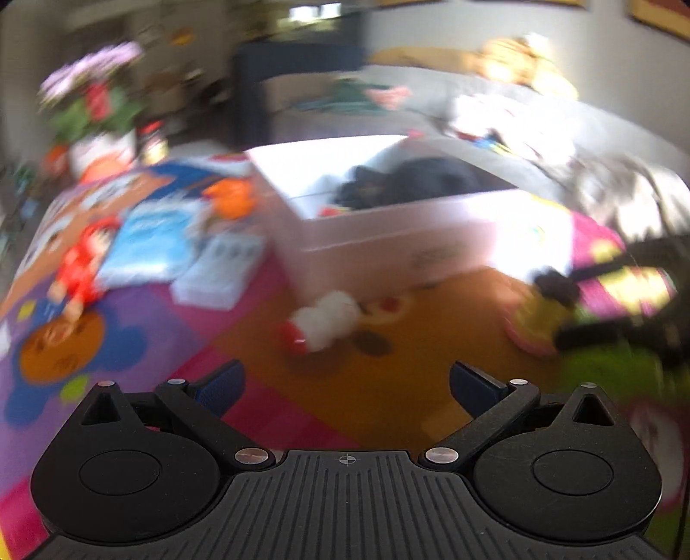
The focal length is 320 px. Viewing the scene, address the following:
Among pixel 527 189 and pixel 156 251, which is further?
pixel 527 189

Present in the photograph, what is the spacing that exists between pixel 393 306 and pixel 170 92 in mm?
3762

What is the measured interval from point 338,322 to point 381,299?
4.9cm

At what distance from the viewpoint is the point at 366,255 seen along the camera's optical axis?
0.189 m

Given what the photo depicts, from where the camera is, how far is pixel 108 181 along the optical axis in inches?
14.63

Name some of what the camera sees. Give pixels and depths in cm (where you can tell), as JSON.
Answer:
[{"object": "orange toy", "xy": [230, 198], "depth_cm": 30.5}, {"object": "blue packet", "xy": [147, 241], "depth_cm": 20.8}, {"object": "red doll", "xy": [80, 267], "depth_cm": 18.2}, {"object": "box", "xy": [388, 233], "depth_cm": 18.9}, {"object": "clear case", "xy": [220, 271]}, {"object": "pudding toy", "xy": [541, 319], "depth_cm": 17.2}]

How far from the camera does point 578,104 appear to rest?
2.788ft

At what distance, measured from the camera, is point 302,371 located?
0.171 m

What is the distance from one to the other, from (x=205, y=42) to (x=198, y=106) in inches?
58.06

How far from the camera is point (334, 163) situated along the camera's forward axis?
34.0cm

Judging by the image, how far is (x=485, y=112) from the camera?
3.177ft

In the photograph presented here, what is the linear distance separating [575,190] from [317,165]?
66.2 centimetres

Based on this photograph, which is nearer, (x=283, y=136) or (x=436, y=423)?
(x=436, y=423)

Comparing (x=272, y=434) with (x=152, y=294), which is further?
(x=152, y=294)

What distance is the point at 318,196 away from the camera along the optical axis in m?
0.346

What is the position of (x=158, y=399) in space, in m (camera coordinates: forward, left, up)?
(0.078, 0.054, -0.033)

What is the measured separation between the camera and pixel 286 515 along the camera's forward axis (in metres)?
0.041

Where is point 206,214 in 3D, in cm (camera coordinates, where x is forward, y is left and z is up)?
(28.9, 13.6, 6.8)
